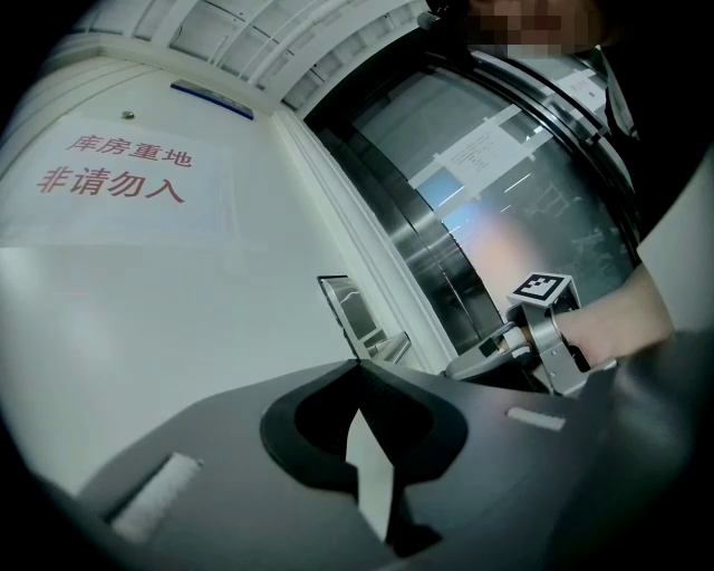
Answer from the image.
### depth of the plate @ 354,315
In inches, please. Just the number.
9.4

### What's the depth to the spot at 459,368 (inches)? Just the number.
6.8

### What depth does the camera see the spot at 221,369 at (inches)? Just the number.
3.5

### Is the spot at 478,158 at a shallower depth than the spot at 356,128?
yes

### Tell me the distance between the plate @ 354,315 and the spot at 221,369. In inches, please. Just the number.
6.8

### Tell which is farther away: the spot at 471,334 or the spot at 245,283.
spot at 471,334

